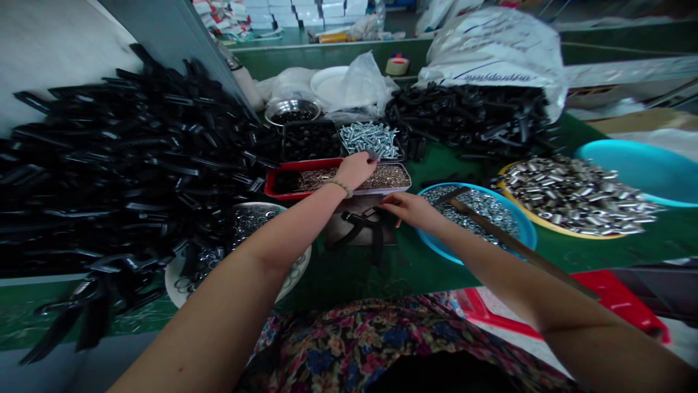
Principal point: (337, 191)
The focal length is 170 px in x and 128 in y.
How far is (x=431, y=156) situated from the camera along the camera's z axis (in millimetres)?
511

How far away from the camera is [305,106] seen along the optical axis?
1.922 feet

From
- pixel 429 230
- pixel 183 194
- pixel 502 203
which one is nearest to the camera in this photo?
pixel 429 230

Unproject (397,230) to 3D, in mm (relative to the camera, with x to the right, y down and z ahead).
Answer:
(135, 117, 374)

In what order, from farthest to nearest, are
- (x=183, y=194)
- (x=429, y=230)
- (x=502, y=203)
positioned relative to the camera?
1. (x=502, y=203)
2. (x=183, y=194)
3. (x=429, y=230)

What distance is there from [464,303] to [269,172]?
135.5cm

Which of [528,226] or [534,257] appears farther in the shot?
[528,226]

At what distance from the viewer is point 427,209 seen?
29.8cm

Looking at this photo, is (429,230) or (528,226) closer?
(429,230)

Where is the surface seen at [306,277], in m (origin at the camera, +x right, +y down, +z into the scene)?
(-0.060, 0.223, 0.326)

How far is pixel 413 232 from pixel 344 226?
0.152 m

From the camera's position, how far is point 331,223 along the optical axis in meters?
0.374

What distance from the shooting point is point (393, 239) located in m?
0.360

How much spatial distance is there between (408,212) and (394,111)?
478 mm

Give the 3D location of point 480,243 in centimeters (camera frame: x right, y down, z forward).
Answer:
(22.5, 10.9, 26.2)

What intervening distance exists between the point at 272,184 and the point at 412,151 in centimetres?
42.2

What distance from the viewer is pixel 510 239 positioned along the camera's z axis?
0.327 m

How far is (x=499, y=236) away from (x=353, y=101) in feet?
1.998

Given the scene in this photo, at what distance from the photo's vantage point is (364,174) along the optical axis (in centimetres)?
32.2

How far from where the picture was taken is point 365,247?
0.355m

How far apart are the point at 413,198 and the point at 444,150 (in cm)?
33.9

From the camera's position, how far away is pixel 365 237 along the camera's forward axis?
36.5 centimetres

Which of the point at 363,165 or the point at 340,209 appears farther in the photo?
the point at 340,209
